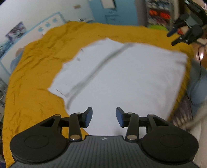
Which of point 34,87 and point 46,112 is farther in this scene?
point 34,87

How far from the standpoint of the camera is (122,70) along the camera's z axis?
1.147 ft

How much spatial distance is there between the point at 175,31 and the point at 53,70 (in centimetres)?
69.8

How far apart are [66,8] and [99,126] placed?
2.26 m

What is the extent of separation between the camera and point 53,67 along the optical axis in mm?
616

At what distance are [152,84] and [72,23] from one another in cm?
157.4

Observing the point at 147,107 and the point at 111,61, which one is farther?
the point at 111,61

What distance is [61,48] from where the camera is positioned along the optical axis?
820 millimetres

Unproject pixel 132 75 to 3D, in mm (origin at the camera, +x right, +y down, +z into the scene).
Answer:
(97, -37, 315)

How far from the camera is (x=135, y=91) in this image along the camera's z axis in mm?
269

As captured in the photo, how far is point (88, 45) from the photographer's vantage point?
0.63 m

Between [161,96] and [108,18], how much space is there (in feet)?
7.26

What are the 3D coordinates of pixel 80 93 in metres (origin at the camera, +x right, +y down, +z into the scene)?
(-0.084, 0.029, 0.343)

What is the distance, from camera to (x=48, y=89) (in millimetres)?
448

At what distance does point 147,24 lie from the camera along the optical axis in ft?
4.88

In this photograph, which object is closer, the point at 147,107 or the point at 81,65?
the point at 147,107

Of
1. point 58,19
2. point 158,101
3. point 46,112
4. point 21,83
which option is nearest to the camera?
point 158,101

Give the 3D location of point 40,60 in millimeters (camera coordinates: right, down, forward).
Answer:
(-713, -276, 880)

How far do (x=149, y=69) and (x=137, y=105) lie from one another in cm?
14.1

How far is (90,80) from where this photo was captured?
37.6cm

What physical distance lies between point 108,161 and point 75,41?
89.9cm

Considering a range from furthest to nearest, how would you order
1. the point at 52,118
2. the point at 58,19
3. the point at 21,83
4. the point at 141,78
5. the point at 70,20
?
the point at 70,20 > the point at 58,19 > the point at 21,83 > the point at 141,78 > the point at 52,118

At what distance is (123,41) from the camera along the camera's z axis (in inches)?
20.38
